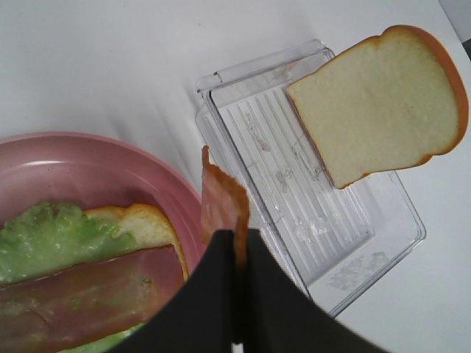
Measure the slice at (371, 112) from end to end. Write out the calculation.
Actual span ≈ 13.3 cm
Endpoints: (313, 142), (456, 70)
Span in pixels = sqrt((456 - 313)^2 + (142 - 70)^2) = 160 px
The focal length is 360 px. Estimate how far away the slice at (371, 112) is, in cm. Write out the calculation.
Depth = focal length * actual span / span in pixels = 360 * 13.3 / 160 = 29.9 cm
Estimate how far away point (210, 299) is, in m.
0.077
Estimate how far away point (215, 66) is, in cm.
32.5
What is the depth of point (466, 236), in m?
0.408
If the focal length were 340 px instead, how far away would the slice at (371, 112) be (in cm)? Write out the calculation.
Depth = focal length * actual span / span in pixels = 340 * 13.3 / 160 = 28.3 cm
